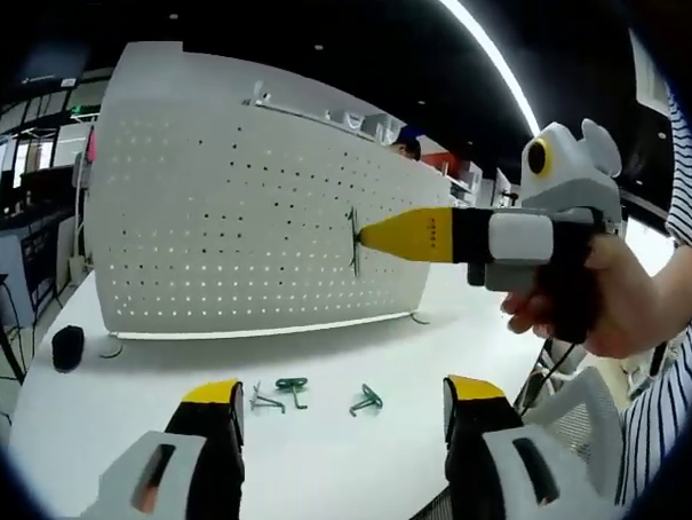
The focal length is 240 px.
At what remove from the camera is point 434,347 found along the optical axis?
480mm

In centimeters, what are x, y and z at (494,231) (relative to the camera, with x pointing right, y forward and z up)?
(6.6, 9.3, 1.3)

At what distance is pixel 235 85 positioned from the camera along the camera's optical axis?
196.8cm

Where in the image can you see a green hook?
[354, 241]

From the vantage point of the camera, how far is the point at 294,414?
25.4 centimetres

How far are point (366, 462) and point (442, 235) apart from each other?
0.255 metres

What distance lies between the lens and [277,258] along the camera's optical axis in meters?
0.379

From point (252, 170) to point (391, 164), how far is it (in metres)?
0.263

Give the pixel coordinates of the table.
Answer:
[110, 422]

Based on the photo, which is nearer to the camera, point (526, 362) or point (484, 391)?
point (484, 391)

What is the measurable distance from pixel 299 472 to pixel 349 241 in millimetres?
373

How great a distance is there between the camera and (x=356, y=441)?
22.8 centimetres

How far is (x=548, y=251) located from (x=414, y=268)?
0.502 metres

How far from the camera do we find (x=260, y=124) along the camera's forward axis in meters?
0.293

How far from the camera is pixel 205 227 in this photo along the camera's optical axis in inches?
11.86

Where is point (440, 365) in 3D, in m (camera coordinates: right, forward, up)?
(0.186, 0.414, -0.204)

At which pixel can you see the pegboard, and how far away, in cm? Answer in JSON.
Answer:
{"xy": [224, 227], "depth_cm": 31.7}

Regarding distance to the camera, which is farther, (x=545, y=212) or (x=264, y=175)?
(x=264, y=175)

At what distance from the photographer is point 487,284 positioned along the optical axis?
0.359 feet

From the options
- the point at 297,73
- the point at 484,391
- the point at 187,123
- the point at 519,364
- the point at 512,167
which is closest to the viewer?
the point at 484,391
